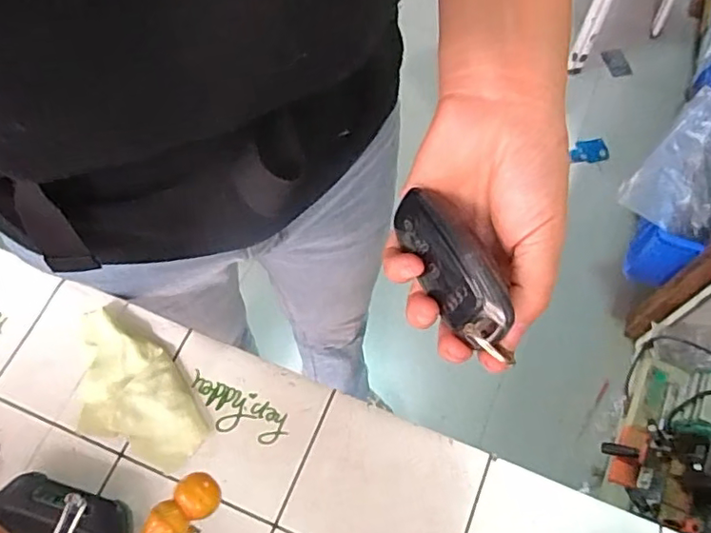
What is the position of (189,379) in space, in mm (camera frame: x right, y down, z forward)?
(-124, 85, 415)

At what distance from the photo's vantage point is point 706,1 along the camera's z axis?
5.206ft

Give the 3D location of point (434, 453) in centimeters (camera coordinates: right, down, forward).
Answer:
(5.5, 13.4, 39.8)

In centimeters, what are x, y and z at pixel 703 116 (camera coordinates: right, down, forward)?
(60.3, -25.3, 105.9)

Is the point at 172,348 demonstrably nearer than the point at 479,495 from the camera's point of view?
No

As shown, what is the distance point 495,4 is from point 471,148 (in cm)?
5.9

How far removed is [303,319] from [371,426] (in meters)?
0.323

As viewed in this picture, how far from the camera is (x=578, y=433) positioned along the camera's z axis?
1122 millimetres

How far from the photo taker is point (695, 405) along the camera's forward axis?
0.990m

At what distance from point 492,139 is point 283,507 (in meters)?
0.274

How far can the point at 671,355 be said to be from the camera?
3.692ft

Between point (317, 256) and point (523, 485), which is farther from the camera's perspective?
point (317, 256)

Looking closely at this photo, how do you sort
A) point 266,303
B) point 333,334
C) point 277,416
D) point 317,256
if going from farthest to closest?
point 266,303
point 333,334
point 317,256
point 277,416

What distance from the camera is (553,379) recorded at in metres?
1.190

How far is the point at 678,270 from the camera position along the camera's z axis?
107.4 cm

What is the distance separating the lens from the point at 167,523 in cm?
20.7

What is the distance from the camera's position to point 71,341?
0.428m

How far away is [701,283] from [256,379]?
90.6 cm

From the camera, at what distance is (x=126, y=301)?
0.450 meters

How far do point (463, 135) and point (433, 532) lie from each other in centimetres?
26.2

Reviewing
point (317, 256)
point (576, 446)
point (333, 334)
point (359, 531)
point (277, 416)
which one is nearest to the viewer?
point (359, 531)

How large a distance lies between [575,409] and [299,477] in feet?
2.980

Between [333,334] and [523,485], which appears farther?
[333,334]
